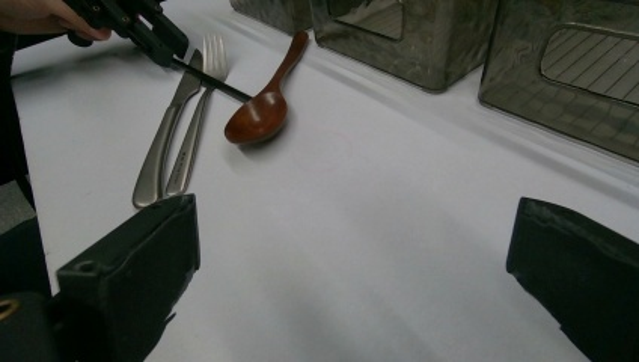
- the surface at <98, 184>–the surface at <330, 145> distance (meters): 0.17
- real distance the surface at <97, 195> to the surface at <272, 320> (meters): 0.16
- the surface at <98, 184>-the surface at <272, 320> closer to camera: surface at <272, 320>
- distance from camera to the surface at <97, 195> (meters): 0.22
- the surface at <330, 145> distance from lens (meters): 0.22
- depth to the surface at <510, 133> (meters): 0.20
